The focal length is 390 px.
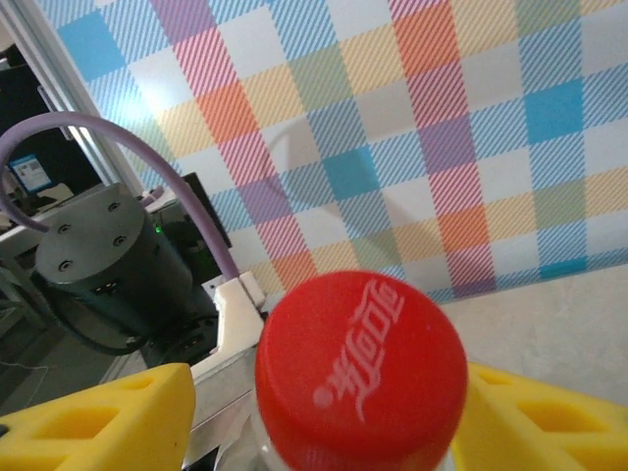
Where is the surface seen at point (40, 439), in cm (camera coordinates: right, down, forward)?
(-4.3, 3.2, 6.1)

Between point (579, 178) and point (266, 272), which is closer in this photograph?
point (579, 178)

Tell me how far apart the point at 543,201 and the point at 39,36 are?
36.66 inches

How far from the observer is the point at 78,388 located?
2394 mm

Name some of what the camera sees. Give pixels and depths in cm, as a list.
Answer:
- red cap (362, 368): 5.5 cm

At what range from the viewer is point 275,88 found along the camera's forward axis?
653mm

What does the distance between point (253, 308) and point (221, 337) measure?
0.68 inches

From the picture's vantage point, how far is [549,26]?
574mm

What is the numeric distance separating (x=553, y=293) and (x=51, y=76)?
961mm

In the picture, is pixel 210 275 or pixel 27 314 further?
pixel 27 314

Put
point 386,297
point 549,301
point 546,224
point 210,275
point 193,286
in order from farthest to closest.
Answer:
point 546,224 > point 549,301 > point 210,275 > point 193,286 > point 386,297

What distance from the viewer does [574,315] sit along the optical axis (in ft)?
2.08

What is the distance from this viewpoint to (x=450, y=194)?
717 mm

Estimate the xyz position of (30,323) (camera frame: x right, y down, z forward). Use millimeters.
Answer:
(-2379, 738, 3261)

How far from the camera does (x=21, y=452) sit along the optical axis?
5.7 centimetres

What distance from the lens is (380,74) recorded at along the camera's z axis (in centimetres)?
62.7

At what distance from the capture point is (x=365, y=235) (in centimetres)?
77.2

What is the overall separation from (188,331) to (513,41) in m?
0.64
